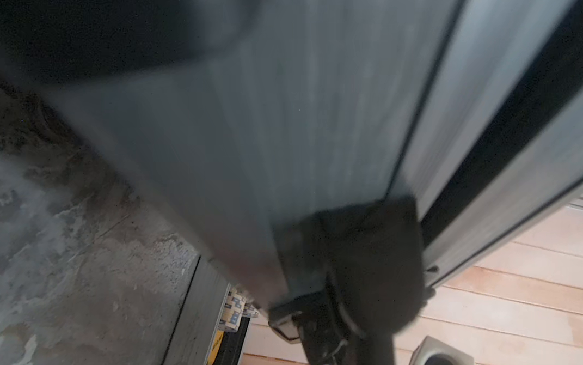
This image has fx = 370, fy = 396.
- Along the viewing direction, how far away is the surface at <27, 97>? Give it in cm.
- 14.6 centimeters.
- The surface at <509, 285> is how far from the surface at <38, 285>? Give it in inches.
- 32.4 inches.
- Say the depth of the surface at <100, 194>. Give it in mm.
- 195 millimeters.
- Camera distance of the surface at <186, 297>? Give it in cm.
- 33.8 centimeters.
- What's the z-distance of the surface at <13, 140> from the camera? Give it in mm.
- 144 millimeters.
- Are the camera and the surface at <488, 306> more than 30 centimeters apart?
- Yep.
